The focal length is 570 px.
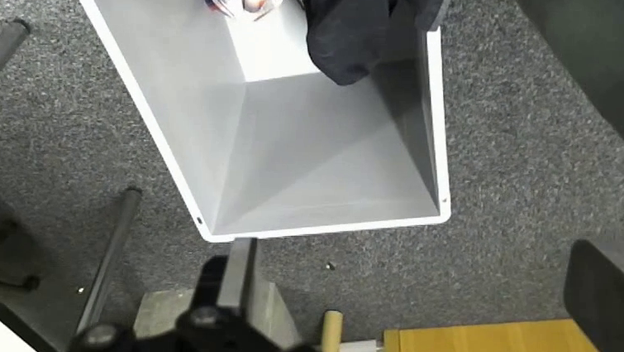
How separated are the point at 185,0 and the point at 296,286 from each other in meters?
1.603

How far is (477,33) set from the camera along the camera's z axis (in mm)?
1461

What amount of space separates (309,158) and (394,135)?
6.17 inches

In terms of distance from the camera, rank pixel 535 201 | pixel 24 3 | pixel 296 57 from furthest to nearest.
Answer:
pixel 535 201 > pixel 24 3 > pixel 296 57

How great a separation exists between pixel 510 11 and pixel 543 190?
69.1 centimetres

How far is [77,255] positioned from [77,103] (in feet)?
2.635

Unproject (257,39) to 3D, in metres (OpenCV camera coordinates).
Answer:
(-0.111, -0.277, 1.154)

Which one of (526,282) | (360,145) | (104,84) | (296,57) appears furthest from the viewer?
(526,282)

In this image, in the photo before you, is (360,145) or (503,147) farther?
(503,147)

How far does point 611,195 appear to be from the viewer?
1861 millimetres

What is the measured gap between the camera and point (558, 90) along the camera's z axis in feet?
5.170

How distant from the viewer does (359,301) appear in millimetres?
2381

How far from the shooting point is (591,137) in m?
1.693

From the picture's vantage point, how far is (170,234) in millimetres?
2114

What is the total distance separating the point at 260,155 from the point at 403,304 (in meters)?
1.536

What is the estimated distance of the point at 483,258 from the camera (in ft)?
6.993

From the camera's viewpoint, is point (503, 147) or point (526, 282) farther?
point (526, 282)

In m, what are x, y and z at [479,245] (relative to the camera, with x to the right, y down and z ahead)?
(0.613, 0.255, 2.076)

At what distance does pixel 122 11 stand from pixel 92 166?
1.283 meters

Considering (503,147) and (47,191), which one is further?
(47,191)

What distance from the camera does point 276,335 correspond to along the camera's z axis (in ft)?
7.383

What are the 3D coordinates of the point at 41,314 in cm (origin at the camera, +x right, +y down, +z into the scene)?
(-124.9, 63.9, 257.2)

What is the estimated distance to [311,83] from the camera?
1180 millimetres
